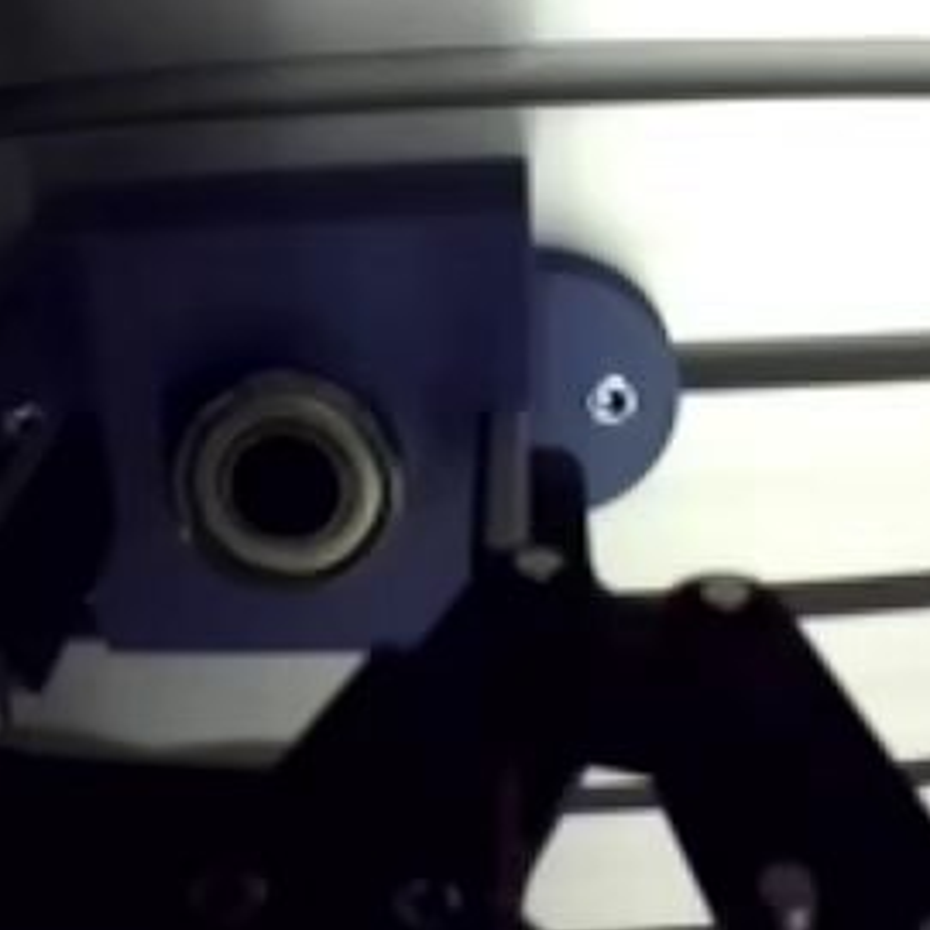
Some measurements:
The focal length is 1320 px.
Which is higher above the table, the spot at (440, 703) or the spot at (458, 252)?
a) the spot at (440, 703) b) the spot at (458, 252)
a
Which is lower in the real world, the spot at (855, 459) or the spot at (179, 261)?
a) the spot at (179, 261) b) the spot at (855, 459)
b
